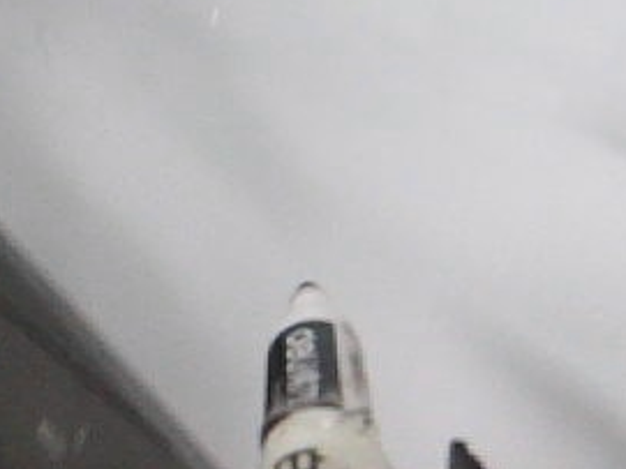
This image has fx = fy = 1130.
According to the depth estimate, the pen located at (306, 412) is 13.2 cm from the camera.
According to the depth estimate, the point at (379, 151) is 33.5 cm from the camera.
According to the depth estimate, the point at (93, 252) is 57.6 cm from the camera.
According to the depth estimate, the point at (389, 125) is 32.8 cm from the camera.
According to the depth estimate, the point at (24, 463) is 111.1 cm from the camera.
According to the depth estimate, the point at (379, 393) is 38.1 cm from the camera.
